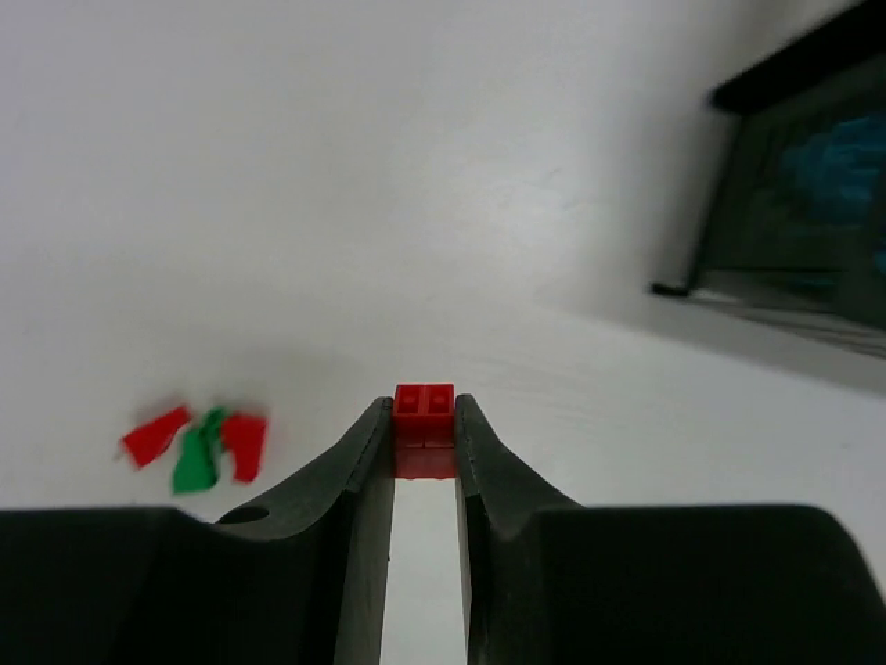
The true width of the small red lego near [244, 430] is 2cm.
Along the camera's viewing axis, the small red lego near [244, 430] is 27cm out.
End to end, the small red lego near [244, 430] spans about 3cm.
